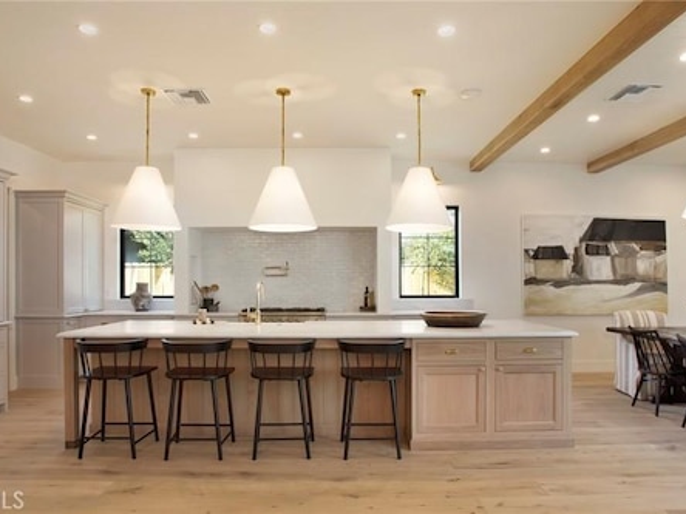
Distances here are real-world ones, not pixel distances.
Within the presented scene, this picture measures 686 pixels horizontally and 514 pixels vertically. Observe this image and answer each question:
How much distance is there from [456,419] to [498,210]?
4.03 meters

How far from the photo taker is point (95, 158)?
21.8 ft

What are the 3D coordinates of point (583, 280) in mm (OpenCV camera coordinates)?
(3331, 322, 7062)

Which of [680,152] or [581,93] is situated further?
[680,152]

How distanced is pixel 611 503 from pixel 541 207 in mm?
4859

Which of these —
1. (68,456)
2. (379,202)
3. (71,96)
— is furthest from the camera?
(379,202)

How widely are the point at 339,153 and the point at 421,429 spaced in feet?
12.0

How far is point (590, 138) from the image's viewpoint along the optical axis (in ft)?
19.1

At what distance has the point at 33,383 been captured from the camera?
5.89 m

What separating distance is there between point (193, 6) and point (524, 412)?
353cm

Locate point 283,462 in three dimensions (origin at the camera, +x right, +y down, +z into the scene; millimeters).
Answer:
(-410, 1418, 3528)

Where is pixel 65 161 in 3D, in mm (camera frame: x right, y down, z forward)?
(-3679, -1270, 6800)

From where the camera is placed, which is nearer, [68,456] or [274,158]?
[68,456]

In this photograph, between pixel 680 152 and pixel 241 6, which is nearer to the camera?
pixel 241 6

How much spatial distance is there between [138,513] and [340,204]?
417 centimetres

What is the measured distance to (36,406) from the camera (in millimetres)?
5077

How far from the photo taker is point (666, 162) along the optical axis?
23.3ft

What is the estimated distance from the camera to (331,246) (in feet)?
22.2

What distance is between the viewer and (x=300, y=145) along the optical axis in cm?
614

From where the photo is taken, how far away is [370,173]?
6.31 meters

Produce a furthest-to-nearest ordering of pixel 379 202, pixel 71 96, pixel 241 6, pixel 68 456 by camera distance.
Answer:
pixel 379 202
pixel 71 96
pixel 68 456
pixel 241 6

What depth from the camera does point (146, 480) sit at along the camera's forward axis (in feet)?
10.6

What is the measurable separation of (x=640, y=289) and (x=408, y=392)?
4910 mm
